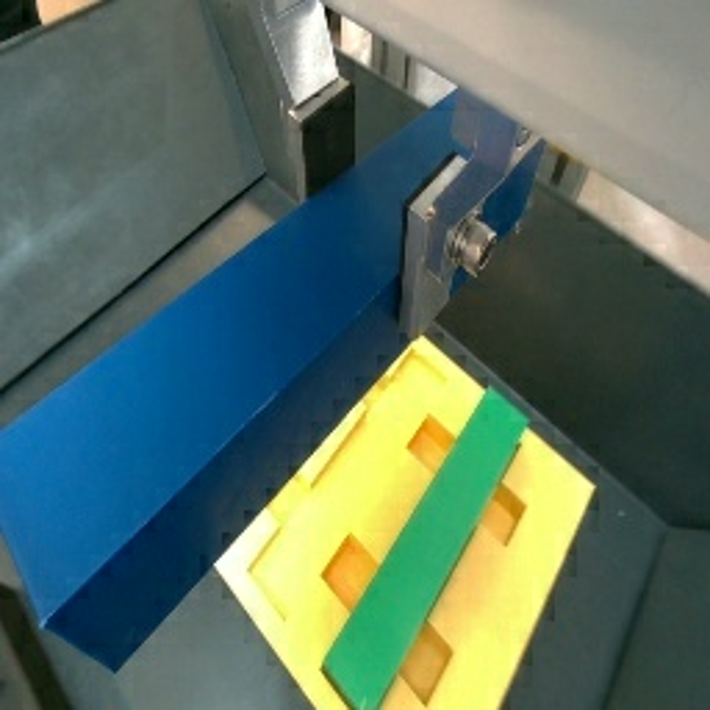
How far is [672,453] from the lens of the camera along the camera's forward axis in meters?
0.360

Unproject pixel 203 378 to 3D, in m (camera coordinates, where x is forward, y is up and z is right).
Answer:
(0.114, -0.005, -0.038)

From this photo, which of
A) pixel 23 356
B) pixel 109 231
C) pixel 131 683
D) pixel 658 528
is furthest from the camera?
pixel 109 231

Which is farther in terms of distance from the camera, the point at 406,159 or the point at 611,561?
the point at 611,561

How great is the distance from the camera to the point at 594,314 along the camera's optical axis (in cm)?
36.0

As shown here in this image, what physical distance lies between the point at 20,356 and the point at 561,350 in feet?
1.727

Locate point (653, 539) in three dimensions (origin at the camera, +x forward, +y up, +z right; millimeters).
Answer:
(382, -124, 273)

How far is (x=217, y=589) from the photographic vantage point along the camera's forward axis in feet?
1.166

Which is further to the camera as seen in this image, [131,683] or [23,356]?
[23,356]

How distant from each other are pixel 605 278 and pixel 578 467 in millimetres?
143

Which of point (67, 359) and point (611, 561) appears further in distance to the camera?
point (67, 359)

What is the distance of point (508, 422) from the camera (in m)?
0.337

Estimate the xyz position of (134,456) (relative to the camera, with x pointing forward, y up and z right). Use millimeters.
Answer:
(103, -18, -51)

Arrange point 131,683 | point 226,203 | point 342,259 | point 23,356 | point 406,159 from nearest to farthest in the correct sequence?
point 342,259 < point 406,159 < point 131,683 < point 23,356 < point 226,203

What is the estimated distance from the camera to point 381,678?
261mm

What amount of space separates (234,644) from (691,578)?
0.365 m

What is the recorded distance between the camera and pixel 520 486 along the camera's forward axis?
344 mm

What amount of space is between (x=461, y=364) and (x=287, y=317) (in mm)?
362

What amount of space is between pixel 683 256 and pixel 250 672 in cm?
42.8

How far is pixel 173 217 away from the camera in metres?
0.513

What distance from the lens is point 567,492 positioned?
342 millimetres

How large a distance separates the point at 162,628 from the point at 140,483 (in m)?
0.294

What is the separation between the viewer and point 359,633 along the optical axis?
27.2cm
